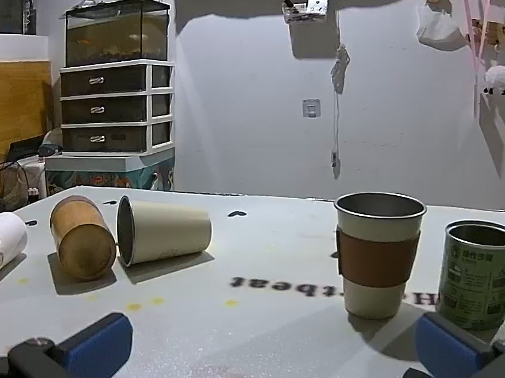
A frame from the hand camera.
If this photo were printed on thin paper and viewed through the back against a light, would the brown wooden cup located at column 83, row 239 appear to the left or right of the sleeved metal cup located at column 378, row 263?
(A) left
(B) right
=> (B)
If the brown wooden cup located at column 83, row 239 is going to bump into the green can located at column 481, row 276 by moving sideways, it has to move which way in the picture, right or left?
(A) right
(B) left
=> (A)
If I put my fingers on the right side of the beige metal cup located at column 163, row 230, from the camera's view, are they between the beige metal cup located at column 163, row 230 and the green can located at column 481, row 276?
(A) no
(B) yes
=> (B)
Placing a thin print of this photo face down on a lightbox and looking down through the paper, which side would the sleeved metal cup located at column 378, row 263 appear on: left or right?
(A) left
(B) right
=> (A)
